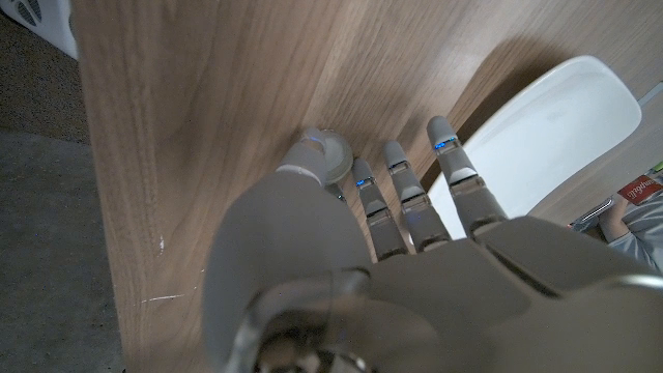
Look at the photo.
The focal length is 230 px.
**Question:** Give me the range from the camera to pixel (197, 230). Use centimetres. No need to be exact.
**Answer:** 18 centimetres

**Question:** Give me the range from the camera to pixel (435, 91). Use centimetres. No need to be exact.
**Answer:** 16 centimetres

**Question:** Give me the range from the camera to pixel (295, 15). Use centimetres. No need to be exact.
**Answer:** 11 centimetres

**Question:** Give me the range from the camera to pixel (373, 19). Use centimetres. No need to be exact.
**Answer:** 12 centimetres

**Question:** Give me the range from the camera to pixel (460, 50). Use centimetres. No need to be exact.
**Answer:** 14 centimetres

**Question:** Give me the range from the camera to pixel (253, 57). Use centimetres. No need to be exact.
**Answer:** 12 centimetres

